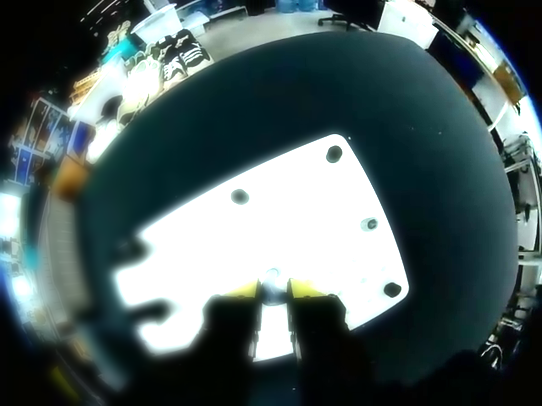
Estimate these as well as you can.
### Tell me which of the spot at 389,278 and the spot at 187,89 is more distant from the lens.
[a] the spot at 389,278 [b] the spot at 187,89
[b]

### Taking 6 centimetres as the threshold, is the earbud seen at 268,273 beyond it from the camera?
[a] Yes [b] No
[a]

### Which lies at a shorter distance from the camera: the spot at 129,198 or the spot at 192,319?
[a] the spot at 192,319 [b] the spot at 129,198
[a]

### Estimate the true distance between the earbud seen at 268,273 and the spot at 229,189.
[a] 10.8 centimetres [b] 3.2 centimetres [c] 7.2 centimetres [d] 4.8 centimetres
[c]

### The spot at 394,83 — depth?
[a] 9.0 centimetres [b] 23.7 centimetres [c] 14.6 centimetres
[c]

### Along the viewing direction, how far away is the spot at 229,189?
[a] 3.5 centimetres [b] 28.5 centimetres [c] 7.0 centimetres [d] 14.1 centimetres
[d]

